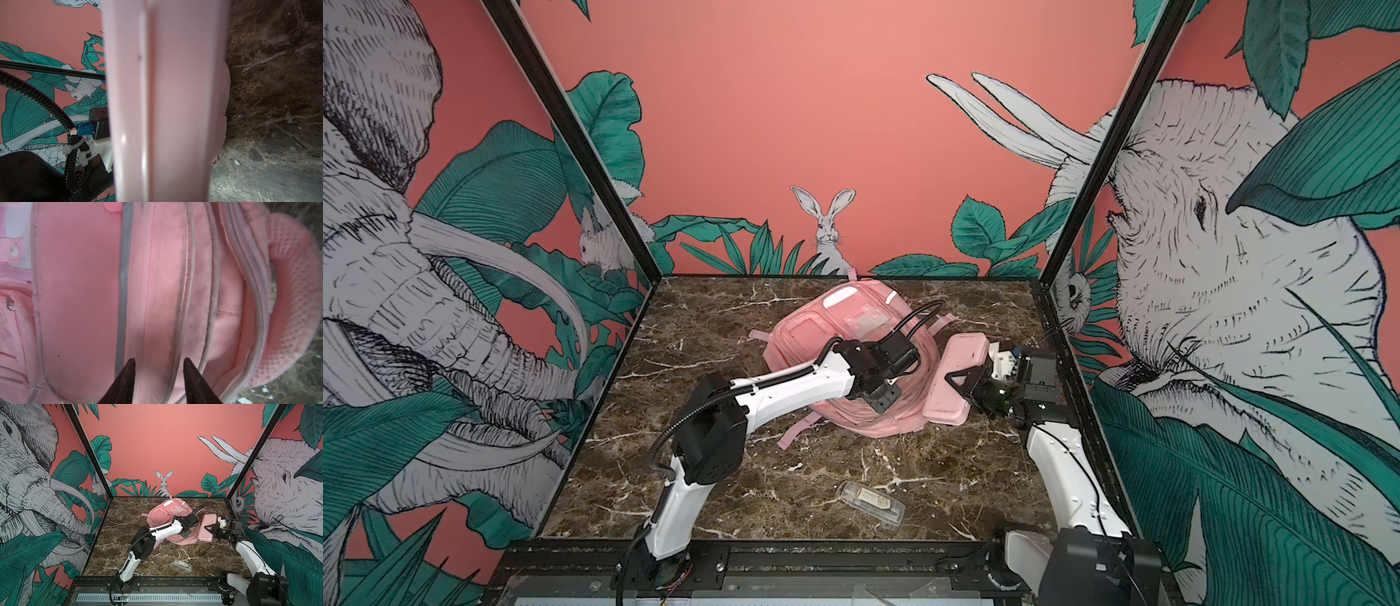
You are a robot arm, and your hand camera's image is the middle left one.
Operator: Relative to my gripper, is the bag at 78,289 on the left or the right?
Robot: left
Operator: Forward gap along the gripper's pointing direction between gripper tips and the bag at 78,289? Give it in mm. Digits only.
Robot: 42
